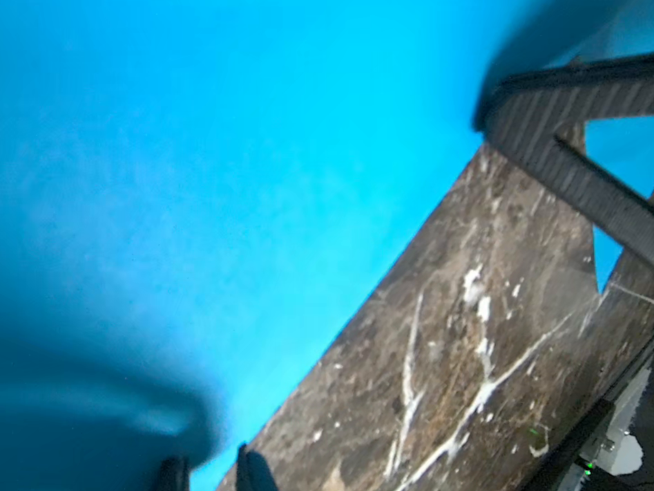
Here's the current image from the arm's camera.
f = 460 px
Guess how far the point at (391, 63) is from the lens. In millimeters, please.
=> Around 95 mm.
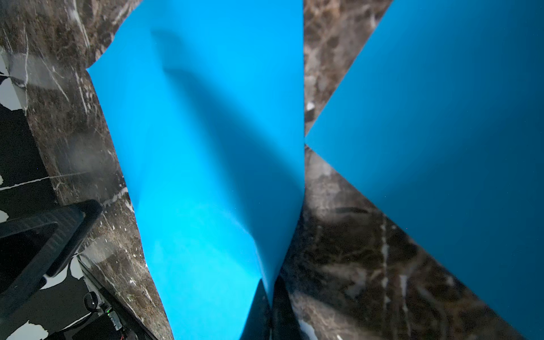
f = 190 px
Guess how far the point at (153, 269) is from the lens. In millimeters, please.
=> Around 199 mm.
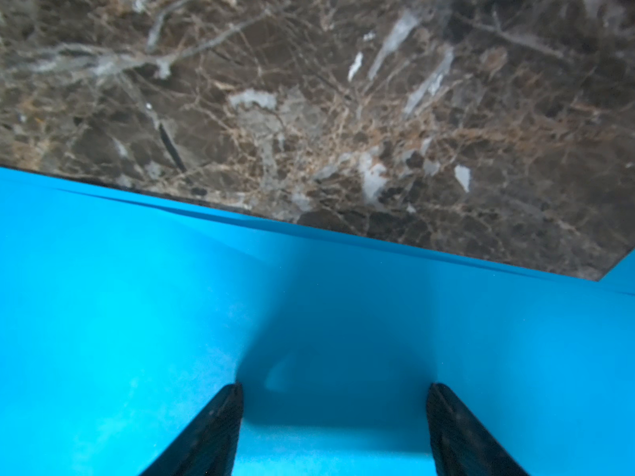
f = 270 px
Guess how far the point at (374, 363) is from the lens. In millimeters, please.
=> Around 91 mm.
